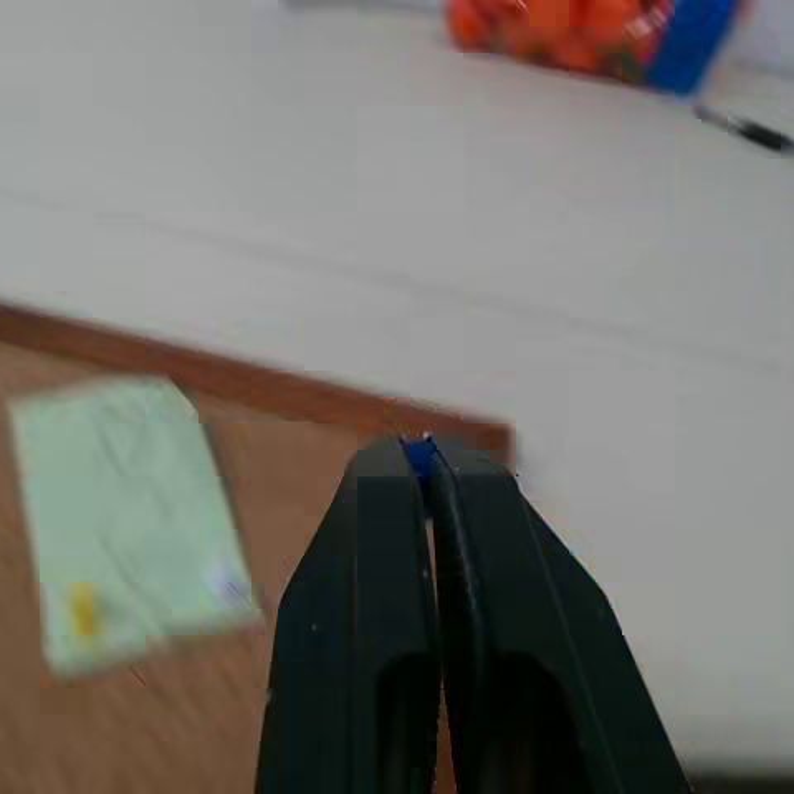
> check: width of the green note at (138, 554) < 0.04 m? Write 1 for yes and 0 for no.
0
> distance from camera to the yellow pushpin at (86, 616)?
Roughly 0.167 m from the viewpoint.
